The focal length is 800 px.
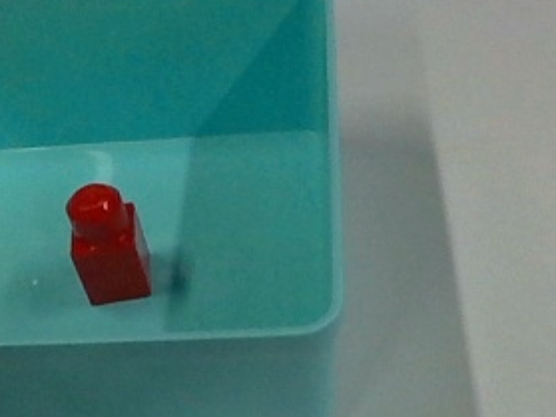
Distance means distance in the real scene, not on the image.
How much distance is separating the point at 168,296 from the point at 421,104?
0.646 feet

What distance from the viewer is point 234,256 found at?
1.274ft

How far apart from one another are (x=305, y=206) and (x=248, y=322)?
0.08 m

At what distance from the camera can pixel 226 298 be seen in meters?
0.37

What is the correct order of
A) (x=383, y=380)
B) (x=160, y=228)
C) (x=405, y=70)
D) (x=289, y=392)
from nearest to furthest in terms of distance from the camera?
1. (x=289, y=392)
2. (x=383, y=380)
3. (x=160, y=228)
4. (x=405, y=70)

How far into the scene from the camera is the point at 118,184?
442mm

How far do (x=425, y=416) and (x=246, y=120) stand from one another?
0.676 feet

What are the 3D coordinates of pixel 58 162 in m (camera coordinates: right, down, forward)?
(-0.127, -0.026, 0.462)

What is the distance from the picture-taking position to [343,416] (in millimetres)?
331

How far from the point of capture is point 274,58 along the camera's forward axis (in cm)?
43.8

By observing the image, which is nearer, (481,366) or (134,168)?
(481,366)

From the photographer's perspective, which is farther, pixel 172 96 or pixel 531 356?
pixel 172 96

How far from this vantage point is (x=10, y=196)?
442 mm

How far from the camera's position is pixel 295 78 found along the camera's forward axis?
17.55 inches

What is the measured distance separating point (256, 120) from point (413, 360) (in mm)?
176

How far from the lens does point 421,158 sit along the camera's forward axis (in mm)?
444

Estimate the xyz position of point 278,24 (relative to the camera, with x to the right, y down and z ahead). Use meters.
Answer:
(-0.001, -0.095, 0.426)

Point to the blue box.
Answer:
(315,162)
